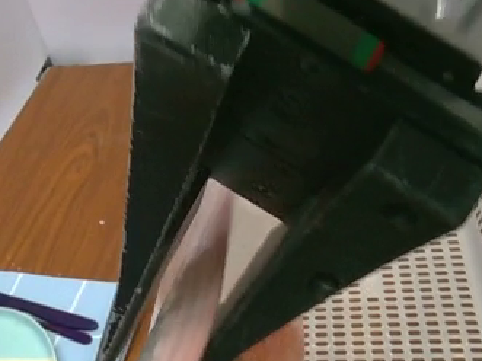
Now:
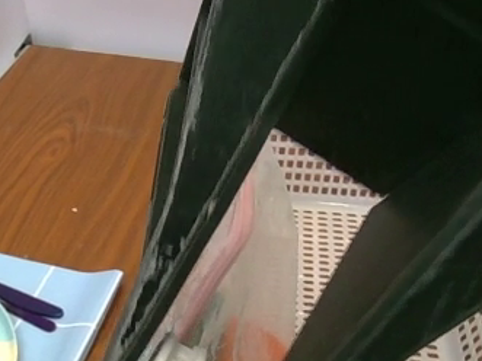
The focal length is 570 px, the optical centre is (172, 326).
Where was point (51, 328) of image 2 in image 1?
[87, 340]
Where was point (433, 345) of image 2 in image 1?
[468, 312]
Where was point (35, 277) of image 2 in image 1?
[70, 293]
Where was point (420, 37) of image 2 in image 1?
moved
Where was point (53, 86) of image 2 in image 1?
[73, 104]
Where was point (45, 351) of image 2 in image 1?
out of view
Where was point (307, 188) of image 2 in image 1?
hidden
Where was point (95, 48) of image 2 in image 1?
[111, 58]
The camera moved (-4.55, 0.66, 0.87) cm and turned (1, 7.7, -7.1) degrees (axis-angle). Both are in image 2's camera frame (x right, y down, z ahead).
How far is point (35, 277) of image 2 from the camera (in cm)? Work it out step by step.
Match in image 1: (70, 293)
Lens distortion: small
Without the rotation = (70, 293) rotated by (-1, -7.7, 7.1) degrees = (-7, 284)
Disparity in x = -7 - 35 = -42 px
Pixels from centre = -7 - 172 = -179 px
Depth = (focal length * move right - pixels from centre * move ahead) / disparity = (570 * (-4.55) - (-179) * 0.87) / (-42) = (-2593.5 - (-155.73)) / (-42) = -2437.77 / (-42) = 58.0 cm
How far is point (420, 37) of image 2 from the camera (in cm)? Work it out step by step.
Match in image 1: it moved, so can't triangulate
Depth ≈ 10.0 cm
